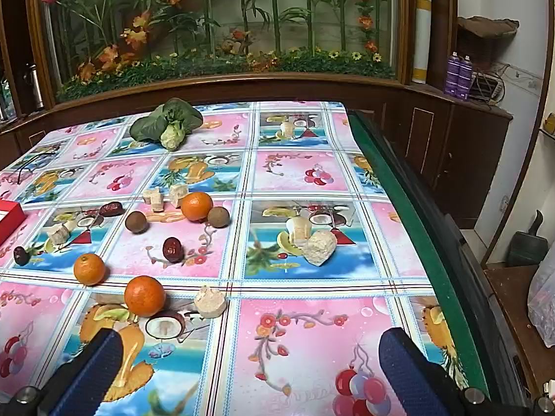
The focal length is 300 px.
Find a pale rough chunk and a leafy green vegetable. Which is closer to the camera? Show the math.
Pale rough chunk: at (323, 241), depth ≈ 26.5 cm
Leafy green vegetable: at (172, 119), depth ≈ 50.2 cm
Depths: 26.5 < 50.2
Closer: pale rough chunk
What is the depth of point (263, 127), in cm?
54.5
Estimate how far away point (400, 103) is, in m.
1.176
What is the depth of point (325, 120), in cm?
54.3
